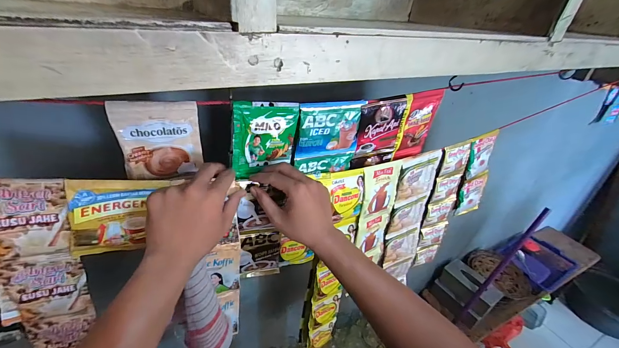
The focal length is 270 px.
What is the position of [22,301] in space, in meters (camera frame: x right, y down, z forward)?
(-0.360, 0.161, 0.336)

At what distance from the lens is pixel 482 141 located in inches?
24.30

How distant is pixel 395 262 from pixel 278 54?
2.205 feet

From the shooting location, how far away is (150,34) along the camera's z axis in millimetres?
164

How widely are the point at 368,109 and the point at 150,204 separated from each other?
336mm

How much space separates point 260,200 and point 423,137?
35.0 cm

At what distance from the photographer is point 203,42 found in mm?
179

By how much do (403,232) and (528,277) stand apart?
3.669 ft

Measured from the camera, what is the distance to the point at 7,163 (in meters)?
0.397

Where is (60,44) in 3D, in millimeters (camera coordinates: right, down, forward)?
(-138, -72, 148)

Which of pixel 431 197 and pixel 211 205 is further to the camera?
pixel 431 197

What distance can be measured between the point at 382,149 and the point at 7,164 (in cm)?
60.1

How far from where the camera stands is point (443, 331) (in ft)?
1.061

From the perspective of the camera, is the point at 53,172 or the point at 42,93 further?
the point at 53,172

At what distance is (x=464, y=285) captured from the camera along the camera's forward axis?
1.186 m

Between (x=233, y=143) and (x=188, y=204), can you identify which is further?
(x=233, y=143)

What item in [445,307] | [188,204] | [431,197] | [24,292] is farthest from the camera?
[445,307]

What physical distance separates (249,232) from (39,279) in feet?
0.877

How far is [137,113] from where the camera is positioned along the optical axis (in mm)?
315

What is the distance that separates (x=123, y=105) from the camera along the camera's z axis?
0.306 meters

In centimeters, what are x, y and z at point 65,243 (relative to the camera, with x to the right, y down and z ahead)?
(-29.9, 8.6, 32.8)

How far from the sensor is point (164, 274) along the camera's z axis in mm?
276

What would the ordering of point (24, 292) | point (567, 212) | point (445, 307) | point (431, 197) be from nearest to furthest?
point (24, 292), point (431, 197), point (445, 307), point (567, 212)
